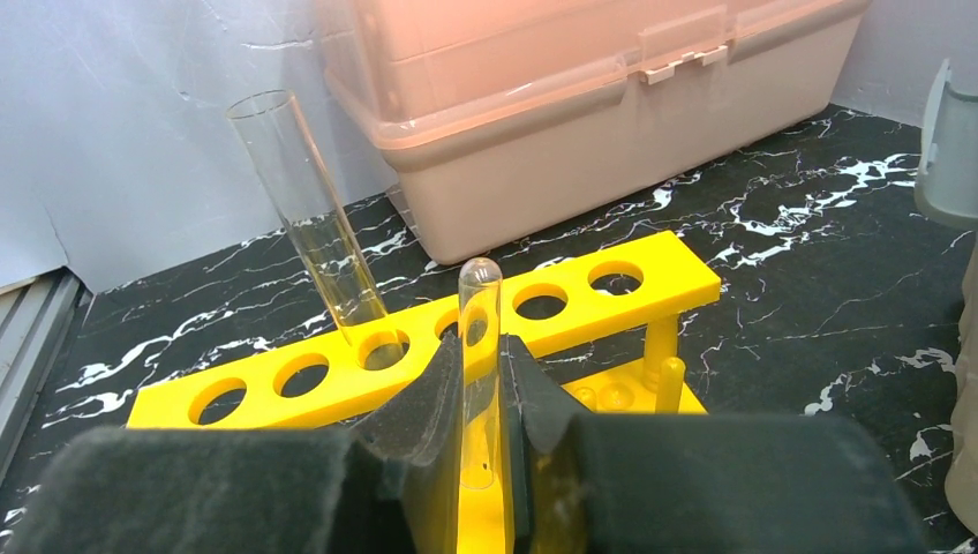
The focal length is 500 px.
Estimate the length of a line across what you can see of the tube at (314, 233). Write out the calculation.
True size: about 1.7 cm
Edges: (293, 244), (346, 217)
Apparent size = sqrt((346 - 293)^2 + (244 - 217)^2) = 59 px
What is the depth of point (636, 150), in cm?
37.6
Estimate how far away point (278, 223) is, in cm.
52.0
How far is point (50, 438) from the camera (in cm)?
31.2
